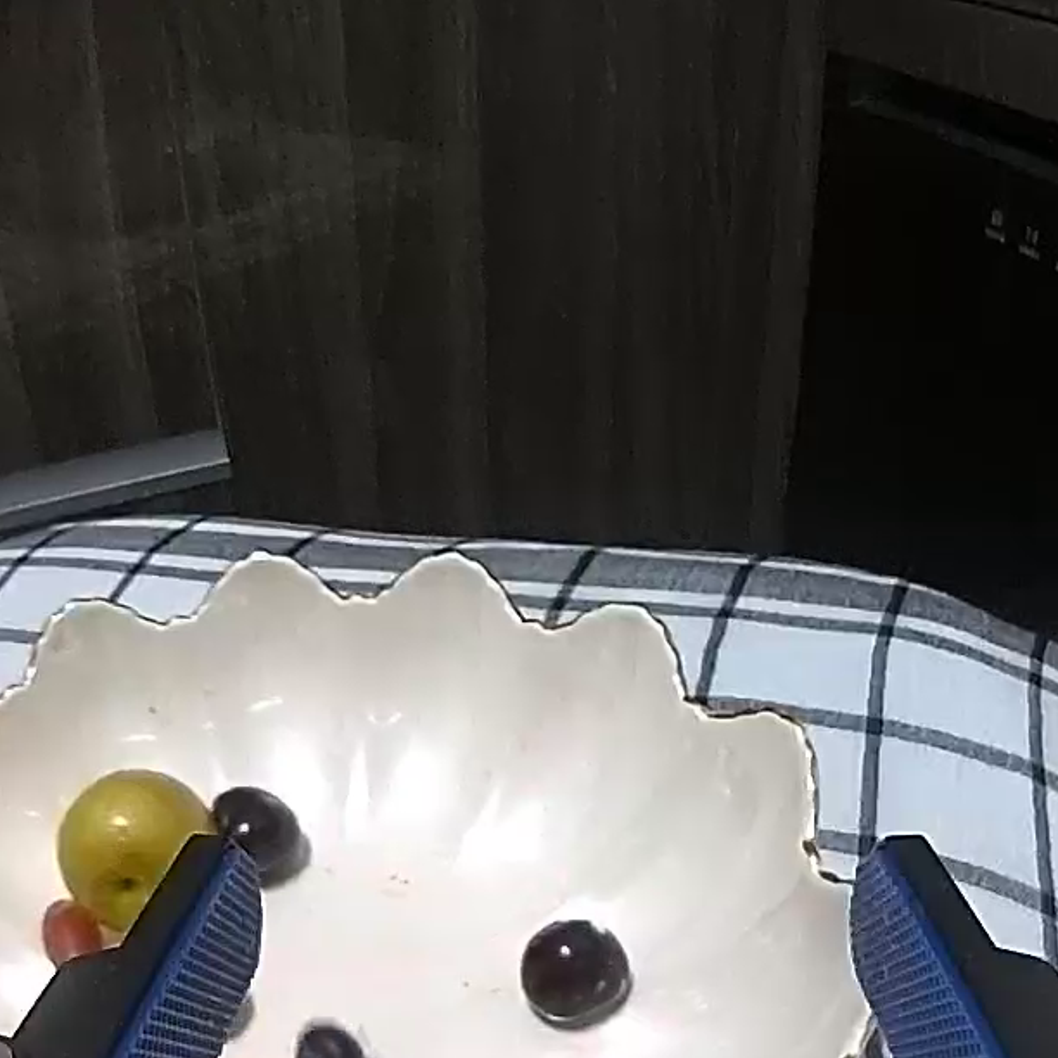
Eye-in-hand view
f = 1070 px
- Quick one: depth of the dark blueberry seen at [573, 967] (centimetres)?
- Approx. 26.2 centimetres.
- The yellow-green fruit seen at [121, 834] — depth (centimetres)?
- Approx. 26.8 centimetres.
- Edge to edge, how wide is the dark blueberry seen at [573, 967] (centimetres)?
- Approx. 2.8 centimetres.
